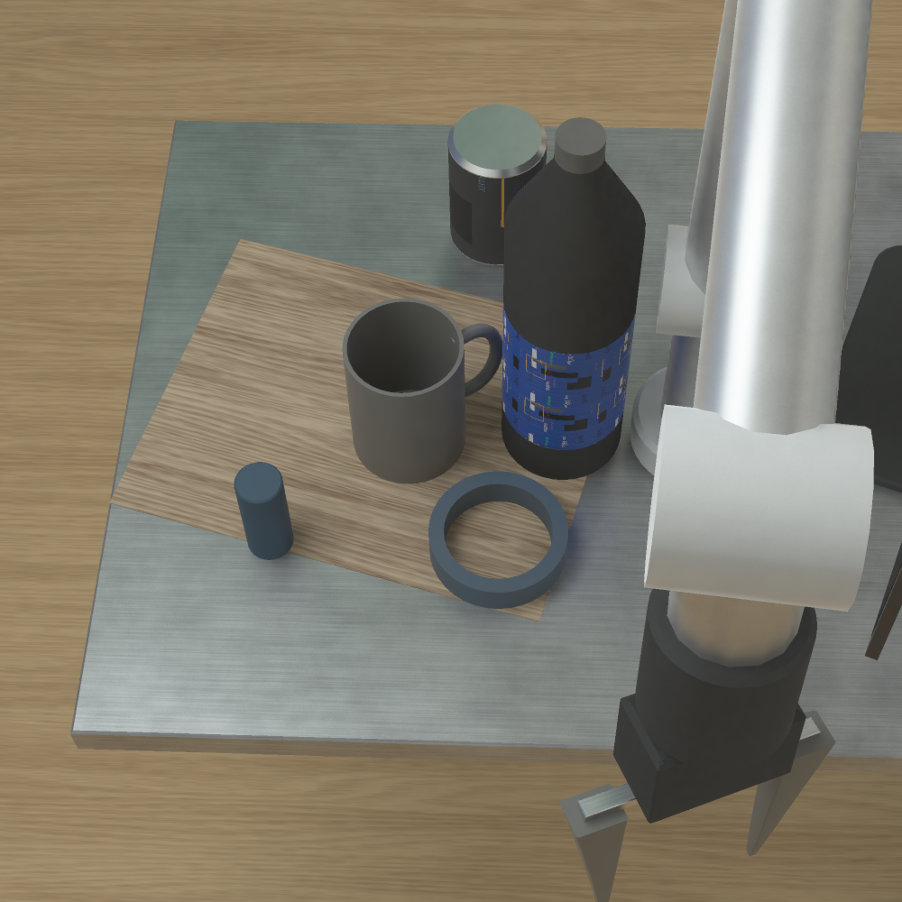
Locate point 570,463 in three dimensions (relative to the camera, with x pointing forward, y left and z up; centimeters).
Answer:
(121.2, -8.5, -0.9)

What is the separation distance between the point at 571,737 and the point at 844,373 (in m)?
0.36

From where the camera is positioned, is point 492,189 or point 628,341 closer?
point 628,341

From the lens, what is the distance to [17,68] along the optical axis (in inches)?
95.84

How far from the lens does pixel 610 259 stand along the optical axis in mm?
1033

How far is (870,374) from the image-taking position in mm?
1265

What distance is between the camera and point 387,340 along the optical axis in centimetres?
121.4

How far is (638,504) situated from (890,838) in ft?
2.50

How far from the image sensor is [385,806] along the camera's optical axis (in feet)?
5.99

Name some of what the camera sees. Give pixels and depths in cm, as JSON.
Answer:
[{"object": "bottle", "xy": [569, 308], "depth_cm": 105.9}]

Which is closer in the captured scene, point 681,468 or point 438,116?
point 681,468

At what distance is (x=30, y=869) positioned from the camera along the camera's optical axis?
5.889ft

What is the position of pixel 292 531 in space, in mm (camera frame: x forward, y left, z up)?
(1200, 112, -57)

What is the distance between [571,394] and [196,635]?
306mm

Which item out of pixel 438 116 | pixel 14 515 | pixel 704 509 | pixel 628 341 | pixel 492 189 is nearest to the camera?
pixel 704 509

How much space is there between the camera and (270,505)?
3.737 ft

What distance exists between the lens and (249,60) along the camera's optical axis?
2434mm

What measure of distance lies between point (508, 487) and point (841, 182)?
567mm
